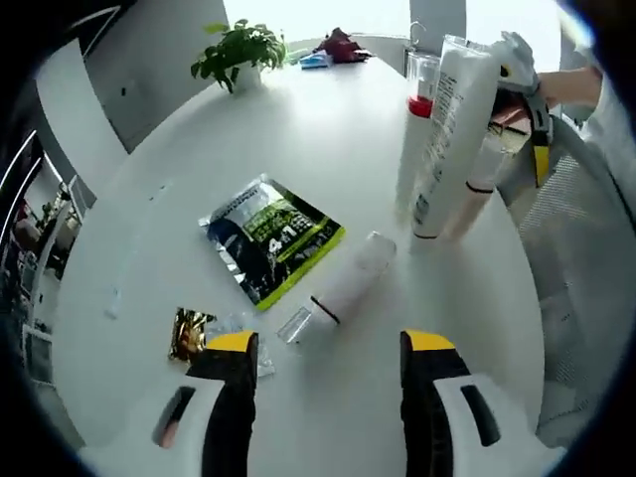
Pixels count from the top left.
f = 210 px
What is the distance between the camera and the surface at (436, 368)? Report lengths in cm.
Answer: Approximately 7 cm.
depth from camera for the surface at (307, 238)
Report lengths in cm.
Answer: 22 cm, roughly.
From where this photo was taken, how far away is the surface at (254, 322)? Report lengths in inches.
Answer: Estimated at 7 in.
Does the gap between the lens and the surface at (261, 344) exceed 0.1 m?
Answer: Yes
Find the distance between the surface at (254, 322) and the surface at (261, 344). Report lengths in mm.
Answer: ~22 mm
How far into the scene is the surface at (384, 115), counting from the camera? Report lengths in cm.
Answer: It's about 36 cm away.
